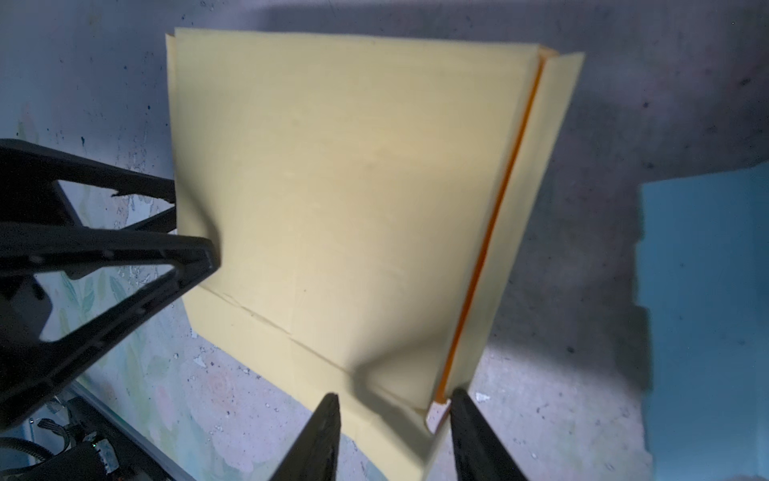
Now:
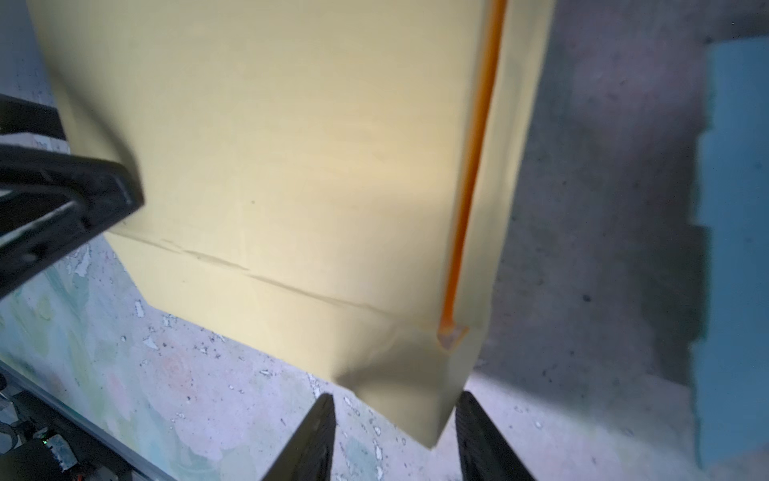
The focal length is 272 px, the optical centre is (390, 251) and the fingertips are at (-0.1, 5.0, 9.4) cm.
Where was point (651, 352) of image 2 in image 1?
[625, 399]
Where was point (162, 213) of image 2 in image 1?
[230, 275]
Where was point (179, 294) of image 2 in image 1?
[226, 333]
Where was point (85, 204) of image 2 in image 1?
[182, 270]
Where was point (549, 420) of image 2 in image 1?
[543, 452]
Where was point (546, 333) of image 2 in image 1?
[539, 376]
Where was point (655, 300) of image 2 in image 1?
[625, 355]
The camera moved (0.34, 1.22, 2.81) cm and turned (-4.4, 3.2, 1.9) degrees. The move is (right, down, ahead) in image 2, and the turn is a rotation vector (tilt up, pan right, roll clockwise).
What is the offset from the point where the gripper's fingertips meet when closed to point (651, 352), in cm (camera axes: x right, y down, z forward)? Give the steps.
In image 1: (625, 399)
Lens distortion: small
With the camera's turn undone = (625, 399) rotated by (4.4, -3.2, -1.9) degrees = (596, 360)
Shift in x = 596 − 651 = -55 px
Pixels from centre = 596 − 390 = 206 px
Depth = (focal length × move right − pixels from centre × move ahead) ÷ shift = (272 × 0.34 − 206 × 2.81) ÷ (-55) = (92.48 − 578.86) ÷ (-55) = -486.38 ÷ (-55) = 8.8 cm
Right of the camera ≈ 8.5 cm
Down from the camera ≈ 3.1 cm
From the fingertips = (right, down, depth) − fingertips = (8.5, 3.1, 8.8) − (-0.1, 5.0, 9.4) = (8.6, -1.9, -0.6) cm
Would the fingertips close on that exact spot? no
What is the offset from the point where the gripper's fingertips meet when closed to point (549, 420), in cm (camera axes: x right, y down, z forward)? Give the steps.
In image 1: (543, 452)
Lens distortion: small
With the camera's turn undone = (543, 452) rotated by (4.4, -3.2, -1.9) degrees = (522, 412)
Shift in x = 522 − 549 = -27 px
Pixels from centre = 522 − 390 = 132 px
Depth = (focal length × move right − pixels from centre × move ahead) ÷ shift = (272 × 0.34 − 132 × 2.81) ÷ (-27) = (92.48 − 370.92) ÷ (-27) = -278.44 ÷ (-27) = 10.3 cm
Right of the camera ≈ 6.0 cm
Down from the camera ≈ 6.0 cm
From the fingertips = (right, down, depth) − fingertips = (6.0, 6.0, 10.3) − (-0.1, 5.0, 9.4) = (6.1, 1.0, 0.9) cm
Would the fingertips close on that exact spot? no
